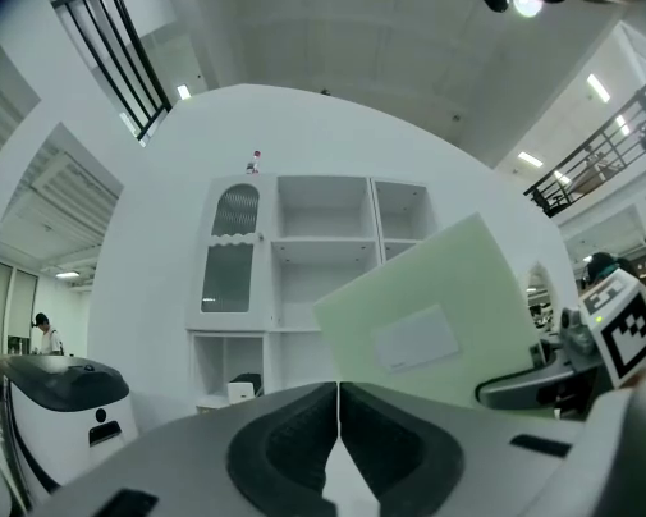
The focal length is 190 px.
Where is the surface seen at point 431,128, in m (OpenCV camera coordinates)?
(2.515, -3.193, 3.859)

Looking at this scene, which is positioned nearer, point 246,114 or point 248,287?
point 248,287

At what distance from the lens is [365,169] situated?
3.837 feet

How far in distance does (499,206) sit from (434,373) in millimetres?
1681

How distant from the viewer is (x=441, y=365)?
0.16 metres

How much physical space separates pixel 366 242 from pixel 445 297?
55.3 cm

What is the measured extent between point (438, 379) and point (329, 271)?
2.458 ft

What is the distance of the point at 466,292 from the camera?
16.0 cm

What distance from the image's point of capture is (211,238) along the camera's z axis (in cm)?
67.9

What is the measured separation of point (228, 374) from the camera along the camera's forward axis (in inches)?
27.63

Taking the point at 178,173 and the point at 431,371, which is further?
the point at 178,173

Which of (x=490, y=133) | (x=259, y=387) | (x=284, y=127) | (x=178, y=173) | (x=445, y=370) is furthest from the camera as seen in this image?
(x=490, y=133)

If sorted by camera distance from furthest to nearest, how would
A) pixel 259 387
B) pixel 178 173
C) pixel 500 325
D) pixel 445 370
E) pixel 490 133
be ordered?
pixel 490 133 > pixel 178 173 > pixel 259 387 > pixel 445 370 > pixel 500 325

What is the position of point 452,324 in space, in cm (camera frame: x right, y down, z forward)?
(13.0, 6.4, 16.3)

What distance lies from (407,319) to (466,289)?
6.8 cm

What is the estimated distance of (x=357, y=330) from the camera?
0.21 m

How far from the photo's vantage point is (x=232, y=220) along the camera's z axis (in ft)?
2.34

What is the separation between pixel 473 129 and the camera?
3583mm

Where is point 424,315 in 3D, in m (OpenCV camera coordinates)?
(0.105, 0.057, 0.178)

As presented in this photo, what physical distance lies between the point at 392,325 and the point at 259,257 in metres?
0.55

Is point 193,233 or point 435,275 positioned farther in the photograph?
point 193,233

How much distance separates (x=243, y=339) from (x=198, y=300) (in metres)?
0.28

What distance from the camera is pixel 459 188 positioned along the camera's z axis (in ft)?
3.86
